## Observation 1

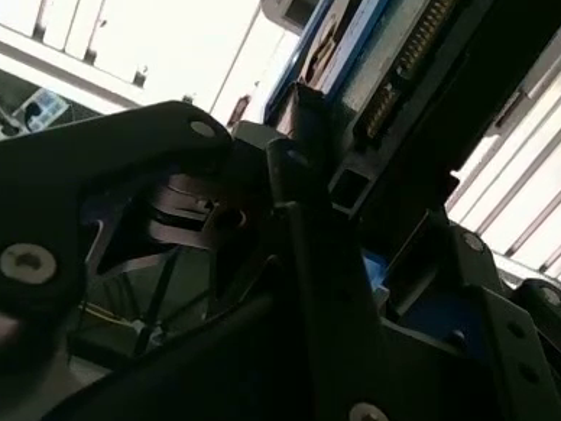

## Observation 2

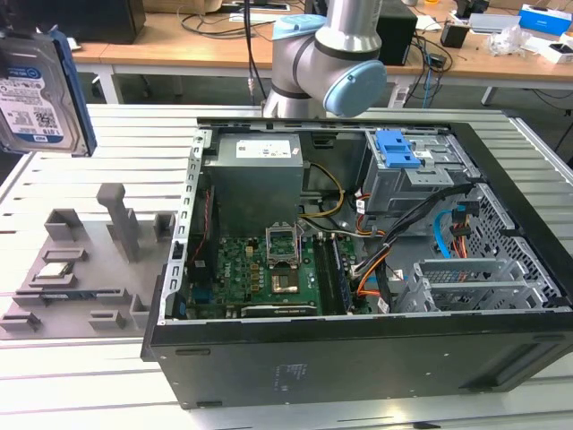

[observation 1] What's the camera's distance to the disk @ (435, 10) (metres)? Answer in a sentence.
Relative to the camera, the disk @ (435, 10) sits at a depth of 0.113 m.
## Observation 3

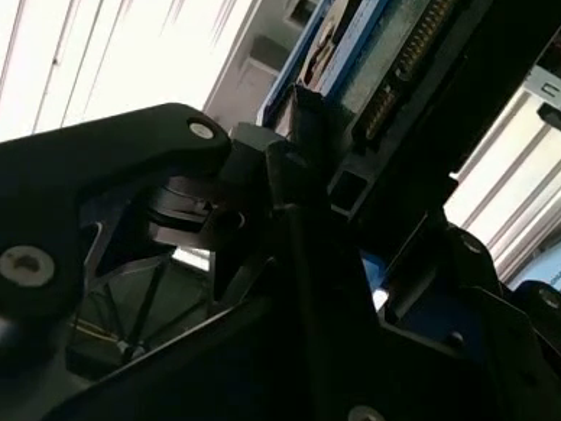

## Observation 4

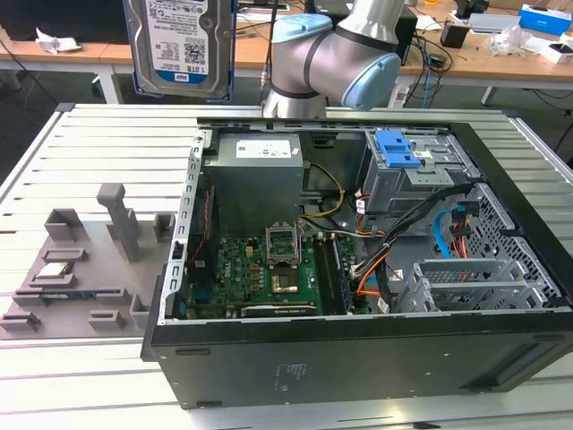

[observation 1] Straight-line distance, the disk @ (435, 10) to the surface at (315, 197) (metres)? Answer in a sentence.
The direct distance between the disk @ (435, 10) and the surface at (315, 197) works out to 0.046 m.
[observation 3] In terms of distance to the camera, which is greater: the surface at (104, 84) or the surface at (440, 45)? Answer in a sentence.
Between the surface at (104, 84) and the surface at (440, 45), the more distant from the lens is the surface at (104, 84).
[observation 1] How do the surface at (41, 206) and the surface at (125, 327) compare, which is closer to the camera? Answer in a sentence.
Between the surface at (41, 206) and the surface at (125, 327), the one more in the foreground is the surface at (41, 206).
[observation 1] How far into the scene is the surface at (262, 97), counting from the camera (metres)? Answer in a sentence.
The estimated depth of the surface at (262, 97) from the camera is 0.453 m.
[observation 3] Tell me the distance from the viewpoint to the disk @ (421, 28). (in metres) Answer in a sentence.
From where the picture was taken, the disk @ (421, 28) is about 0.115 m away.
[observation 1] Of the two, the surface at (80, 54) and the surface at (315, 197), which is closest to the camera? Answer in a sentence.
Checking the surface at (80, 54) against the surface at (315, 197), the one with less depth is the surface at (315, 197).
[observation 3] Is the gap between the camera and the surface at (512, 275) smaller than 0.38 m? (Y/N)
N
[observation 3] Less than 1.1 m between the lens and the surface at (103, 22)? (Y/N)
Y
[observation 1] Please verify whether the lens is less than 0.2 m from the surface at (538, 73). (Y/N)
N
